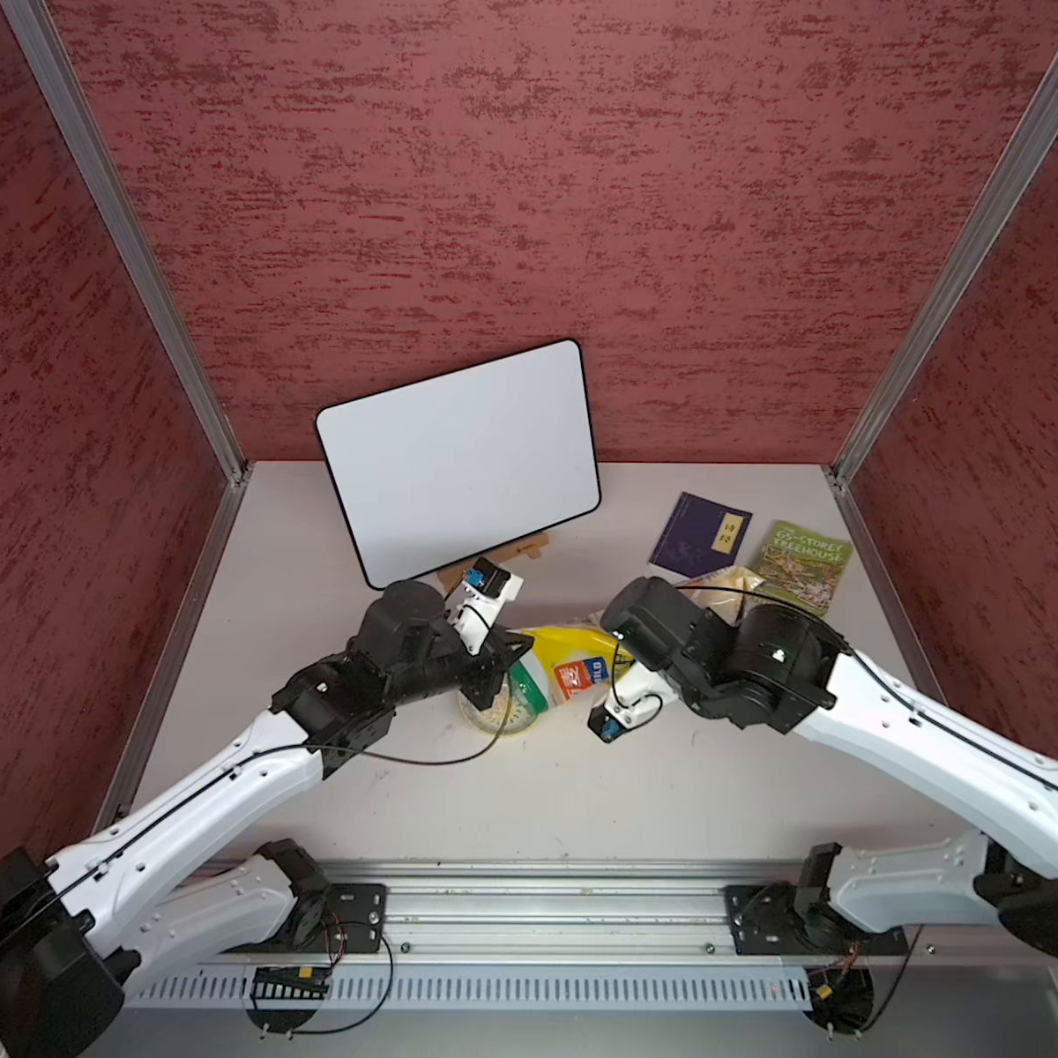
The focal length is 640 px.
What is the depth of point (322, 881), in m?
0.668
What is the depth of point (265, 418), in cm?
118.7
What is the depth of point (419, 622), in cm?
55.4
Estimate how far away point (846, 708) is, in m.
0.435
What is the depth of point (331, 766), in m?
0.529
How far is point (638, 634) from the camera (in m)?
0.514
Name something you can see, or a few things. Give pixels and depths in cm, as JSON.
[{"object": "aluminium frame rail", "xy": [443, 896], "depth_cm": 77.9}]
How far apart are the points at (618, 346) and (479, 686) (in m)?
0.656
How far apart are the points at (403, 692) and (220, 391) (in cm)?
79.2
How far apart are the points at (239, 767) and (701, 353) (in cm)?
91.8
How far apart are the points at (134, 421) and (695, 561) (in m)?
0.908
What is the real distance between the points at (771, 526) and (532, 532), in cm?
42.9
